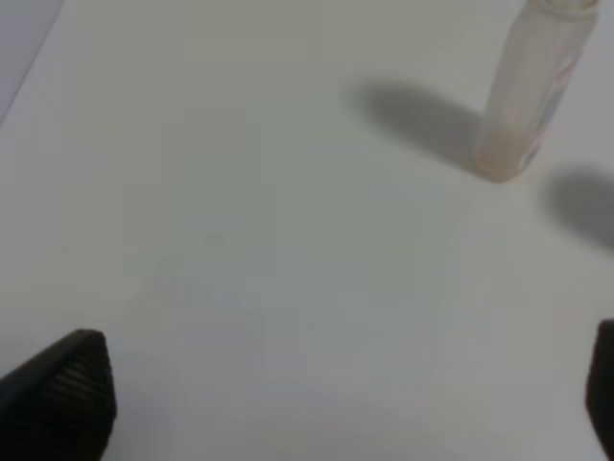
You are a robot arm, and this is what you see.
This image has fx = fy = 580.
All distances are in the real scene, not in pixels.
<question>What distance is there between the point at (125,198) and the point at (401,263)?</question>
<answer>approximately 8.4 in</answer>
<question>What distance is there between the point at (332,182) and the point at (86,115)?</question>
<answer>approximately 8.6 in</answer>
<question>What distance is there between the point at (417,41) and the point at (553,181)?</question>
<answer>approximately 7.7 in</answer>
<question>Which has the larger distance to the camera, the point at (303,303) or the point at (553,181)?</question>
<answer>the point at (553,181)</answer>
<question>i need the depth for the point at (332,182)</question>
<answer>approximately 18.0 in</answer>
<question>Checking: how far is the point at (401,263) from my camera right now?</question>
<answer>approximately 16.4 in</answer>
<question>i need the depth for the point at (417,41)</question>
<answer>approximately 22.1 in</answer>
